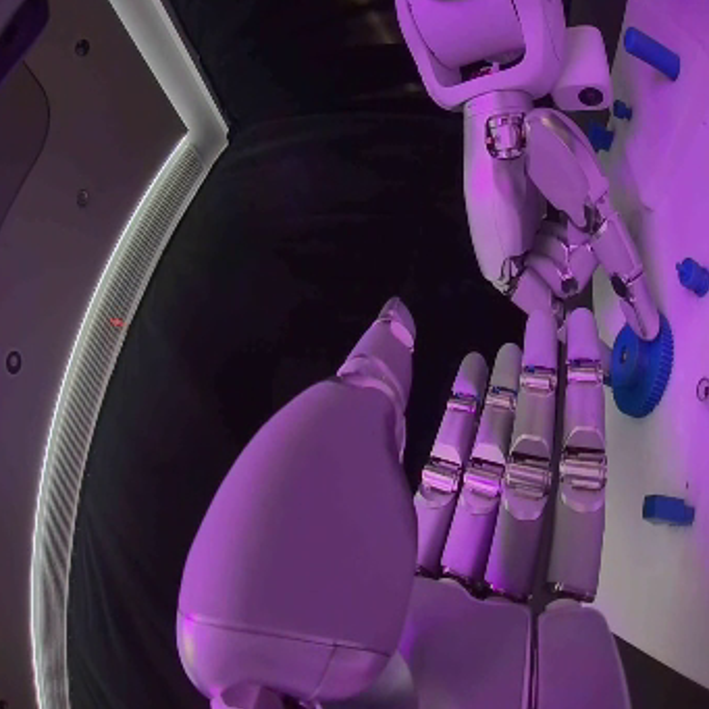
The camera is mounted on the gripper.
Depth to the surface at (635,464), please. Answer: Approx. 12 cm
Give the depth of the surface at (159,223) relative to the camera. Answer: Approx. 100 cm
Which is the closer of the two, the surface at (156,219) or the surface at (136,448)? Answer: The surface at (136,448)
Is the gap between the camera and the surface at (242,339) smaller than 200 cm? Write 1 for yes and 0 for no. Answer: 1
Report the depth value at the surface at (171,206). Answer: Approx. 103 cm
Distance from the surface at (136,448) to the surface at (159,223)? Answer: Approx. 72 cm
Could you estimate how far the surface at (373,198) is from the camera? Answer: Approx. 80 cm
